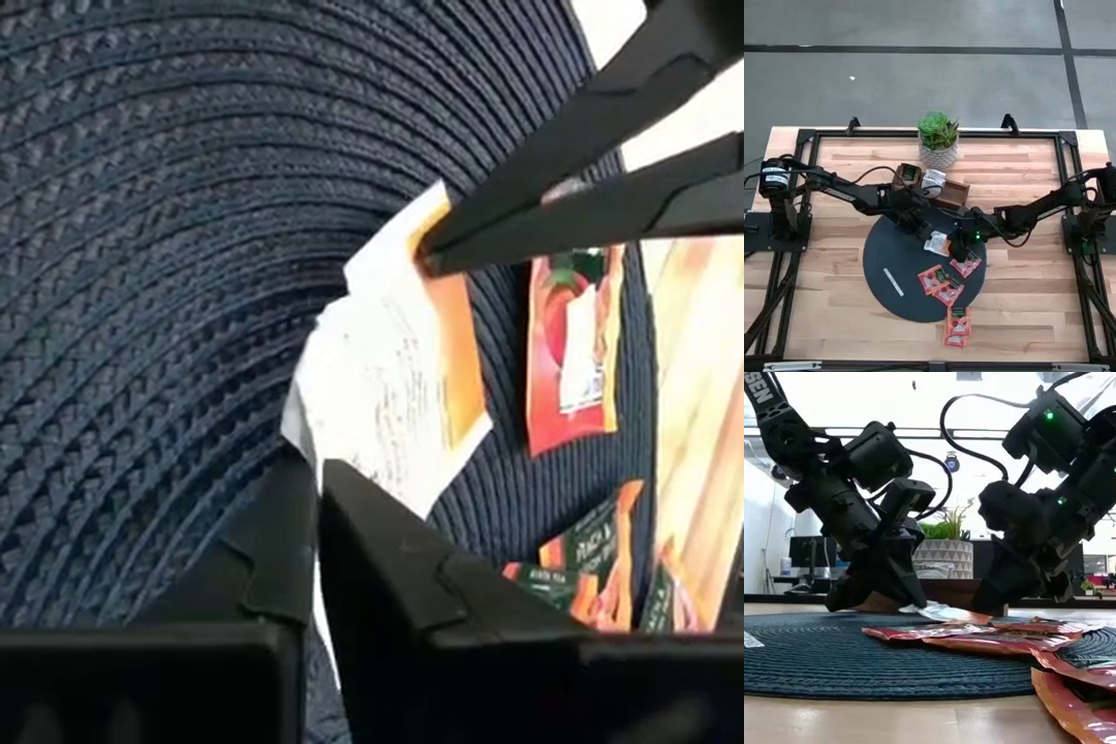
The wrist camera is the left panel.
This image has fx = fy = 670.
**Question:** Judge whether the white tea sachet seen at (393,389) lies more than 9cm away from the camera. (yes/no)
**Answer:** Yes

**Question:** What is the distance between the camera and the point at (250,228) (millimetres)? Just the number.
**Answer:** 112

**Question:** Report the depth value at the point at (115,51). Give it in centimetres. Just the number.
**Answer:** 8.9

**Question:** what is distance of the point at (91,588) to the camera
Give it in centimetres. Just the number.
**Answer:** 9.3

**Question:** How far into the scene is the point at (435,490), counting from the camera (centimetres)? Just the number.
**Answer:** 14.8

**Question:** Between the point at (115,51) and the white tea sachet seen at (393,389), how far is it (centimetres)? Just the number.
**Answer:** 7.5

